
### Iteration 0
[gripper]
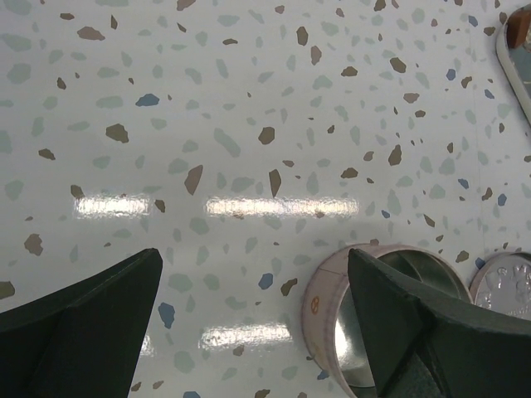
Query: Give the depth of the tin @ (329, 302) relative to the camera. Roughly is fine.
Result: ~25 cm
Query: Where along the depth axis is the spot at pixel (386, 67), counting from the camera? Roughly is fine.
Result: ~35 cm

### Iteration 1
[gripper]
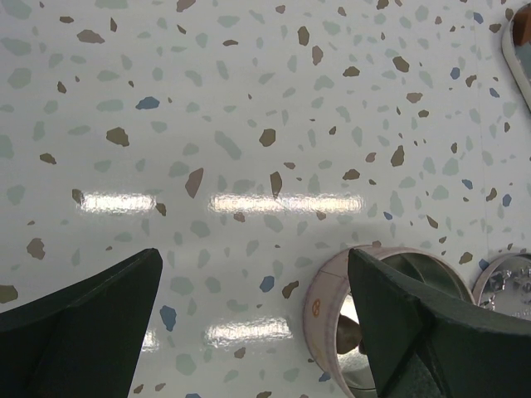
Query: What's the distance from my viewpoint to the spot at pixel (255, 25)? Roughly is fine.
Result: ~31 cm
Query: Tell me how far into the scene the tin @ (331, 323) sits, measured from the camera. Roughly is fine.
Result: ~25 cm

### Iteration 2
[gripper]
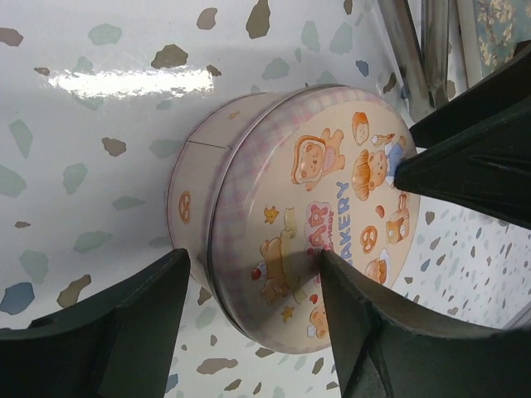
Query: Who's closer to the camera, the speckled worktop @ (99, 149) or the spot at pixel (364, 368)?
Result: the spot at pixel (364, 368)
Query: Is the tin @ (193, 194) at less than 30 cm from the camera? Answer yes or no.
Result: yes
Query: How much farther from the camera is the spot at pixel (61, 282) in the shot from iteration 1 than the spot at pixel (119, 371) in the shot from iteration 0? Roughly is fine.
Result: 15 cm
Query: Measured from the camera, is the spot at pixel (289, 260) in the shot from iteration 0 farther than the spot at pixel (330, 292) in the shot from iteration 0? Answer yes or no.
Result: yes
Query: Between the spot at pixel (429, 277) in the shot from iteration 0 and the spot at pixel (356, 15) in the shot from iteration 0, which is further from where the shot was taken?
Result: the spot at pixel (356, 15) in the shot from iteration 0
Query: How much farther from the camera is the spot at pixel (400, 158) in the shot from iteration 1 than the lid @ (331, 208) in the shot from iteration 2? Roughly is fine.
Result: 19 cm
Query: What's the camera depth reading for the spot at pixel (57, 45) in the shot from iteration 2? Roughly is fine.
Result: ~13 cm
